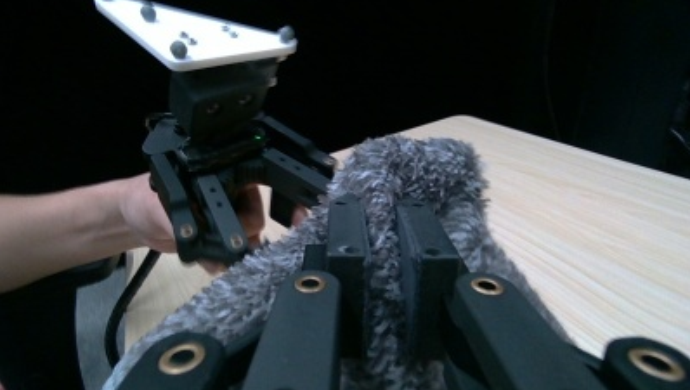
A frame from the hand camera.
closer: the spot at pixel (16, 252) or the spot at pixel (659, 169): spot at pixel (16, 252)
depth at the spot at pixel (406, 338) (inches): 3.2
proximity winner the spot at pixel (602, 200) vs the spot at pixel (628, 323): spot at pixel (628, 323)
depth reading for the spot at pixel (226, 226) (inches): 6.7
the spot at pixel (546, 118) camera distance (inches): 59.7
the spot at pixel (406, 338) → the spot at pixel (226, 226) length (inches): 4.5
